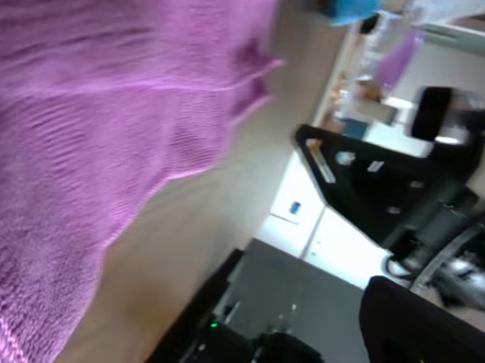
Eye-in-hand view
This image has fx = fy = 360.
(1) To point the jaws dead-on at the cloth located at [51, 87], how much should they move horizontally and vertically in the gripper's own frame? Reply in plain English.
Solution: Aligning the claw with the cloth located at [51, 87] in the gripper's own frame takes 3.8cm left and 4.9cm up.
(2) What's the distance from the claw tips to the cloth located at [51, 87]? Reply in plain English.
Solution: The fingertips are 6.7cm from the cloth located at [51, 87].
